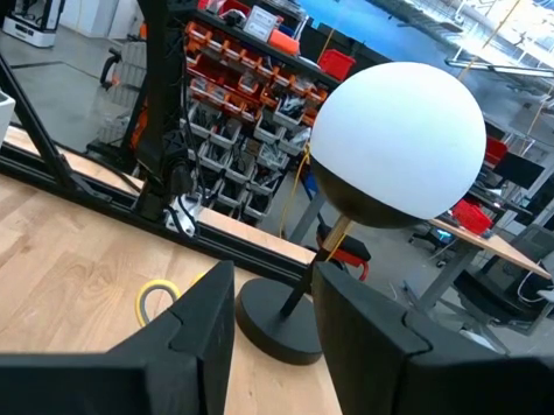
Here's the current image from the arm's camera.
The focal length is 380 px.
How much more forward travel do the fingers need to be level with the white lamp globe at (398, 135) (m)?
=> 0.305 metres
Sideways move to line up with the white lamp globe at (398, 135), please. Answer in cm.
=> 16.2 centimetres right
